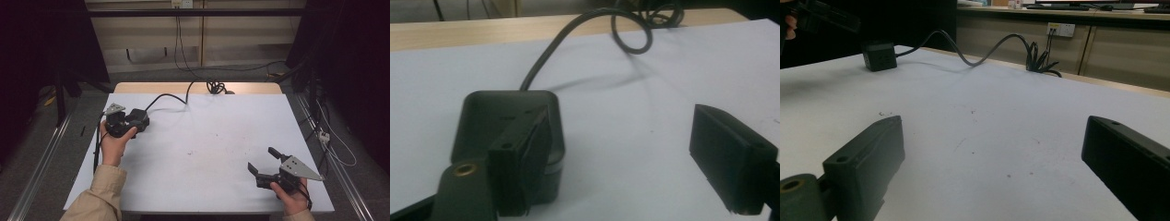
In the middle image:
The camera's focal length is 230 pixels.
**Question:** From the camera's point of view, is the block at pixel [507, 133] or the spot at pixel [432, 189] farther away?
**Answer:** the spot at pixel [432, 189]

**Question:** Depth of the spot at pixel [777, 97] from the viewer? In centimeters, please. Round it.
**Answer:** about 31 cm

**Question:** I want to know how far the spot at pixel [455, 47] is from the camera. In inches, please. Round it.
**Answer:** about 11 in

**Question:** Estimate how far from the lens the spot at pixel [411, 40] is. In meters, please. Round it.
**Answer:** about 0.30 m

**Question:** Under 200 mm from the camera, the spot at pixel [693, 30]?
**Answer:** no

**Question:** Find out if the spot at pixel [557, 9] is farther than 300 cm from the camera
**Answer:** no

